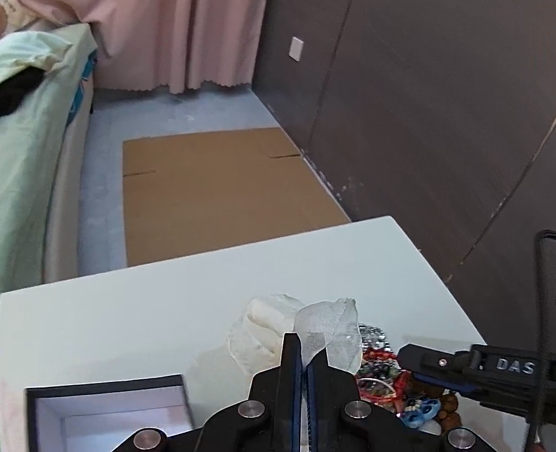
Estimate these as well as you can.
Do you have the tabletop in sight?
Yes
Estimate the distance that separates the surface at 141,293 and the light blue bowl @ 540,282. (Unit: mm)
I don't see any light blue bowl in this image.
how far is the surface at 40,113 from the surface at 221,152 in real life
(Unit: mm)
794mm
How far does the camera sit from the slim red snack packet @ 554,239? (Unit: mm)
I can't find the slim red snack packet in this picture.
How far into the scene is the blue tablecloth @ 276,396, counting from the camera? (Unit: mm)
This photo doesn't show any blue tablecloth.
